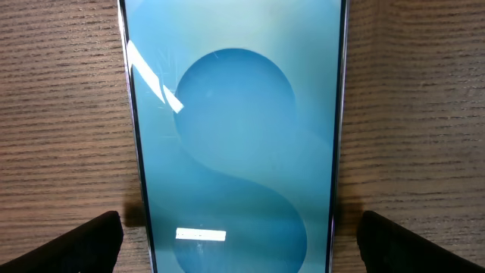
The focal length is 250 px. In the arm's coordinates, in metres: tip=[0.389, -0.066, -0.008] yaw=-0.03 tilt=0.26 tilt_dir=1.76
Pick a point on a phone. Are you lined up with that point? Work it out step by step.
Phone: pixel (235, 61)
Where the gripper would land: (240, 223)
Gap right in the image ≈ -0.003 m
Gap up in the image ≈ 0.061 m
Image right, in the arm's axes = (cos(yaw), sin(yaw)) = (cos(-0.03), sin(-0.03)) = (1.000, -0.030)
Image up, in the arm's axes = (-sin(yaw), cos(yaw)) = (0.030, 1.000)
Move = gap right × image right + gap up × image up = -0.003 × (1.000, -0.030) + 0.061 × (0.030, 1.000) = (-0.001, 0.061) m
New position = tip + move = (0.389, -0.066) + (-0.001, 0.061) = (0.388, -0.005) m
Distance to move = √((-0.001)² + 0.061²) = 0.061 m
Lined up (within 0.02 m)? 0.061 ≥ 0.02, so no
